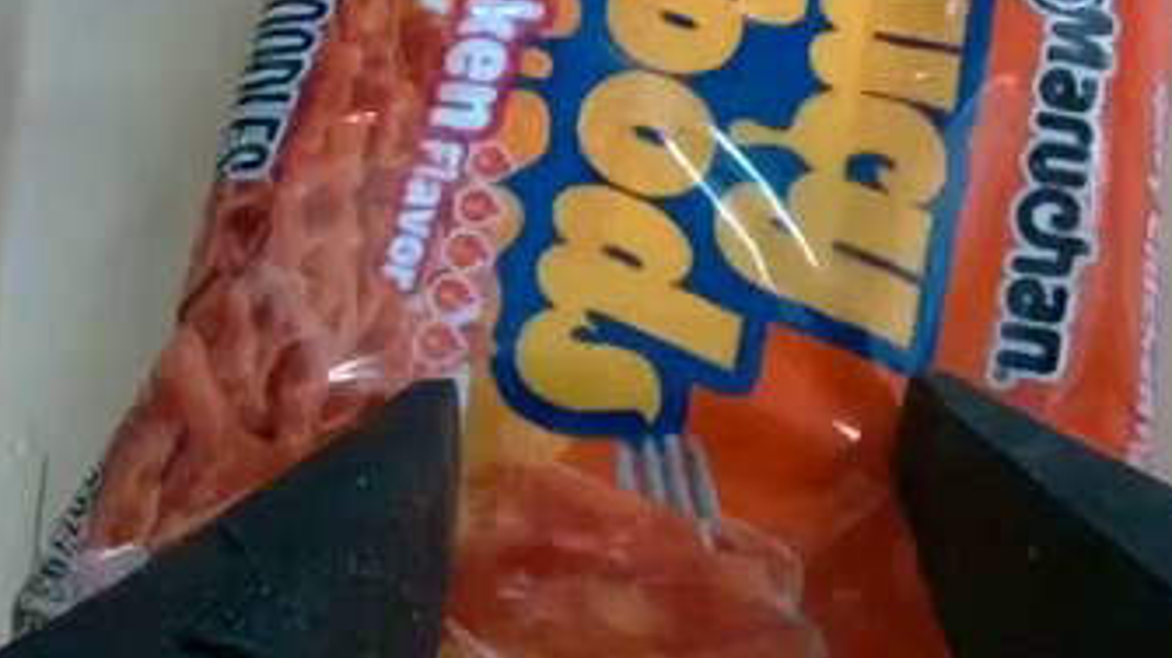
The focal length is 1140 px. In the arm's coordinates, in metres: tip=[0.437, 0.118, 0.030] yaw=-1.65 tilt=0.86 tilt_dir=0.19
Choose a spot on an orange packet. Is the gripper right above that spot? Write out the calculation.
Orange packet: at (680, 288)
Spot straight below the gripper: (714, 445)
Error right in the picture ≈ -0.002 m
Error up in the picture ≈ 0.016 m
Picture right, in the arm's axes = (cos(yaw), sin(yaw)) = (cos(-1.65), sin(-1.65)) = (-0.079, -0.997)
Picture up, in the arm's axes = (-sin(yaw), cos(yaw)) = (0.997, -0.079)
Move = error right × picture right + error up × picture up = -0.002 × (-0.079, -0.997) + 0.016 × (0.997, -0.079) = (0.016, 0.001) m
Target = tip + move = (0.437, 0.118) + (0.016, 0.001) = (0.453, 0.119) m
Distance to move = √(0.016² + 0.001²) = 0.016 m
Lined up (within 0.02 m)? 0.016 < 0.02, so yes
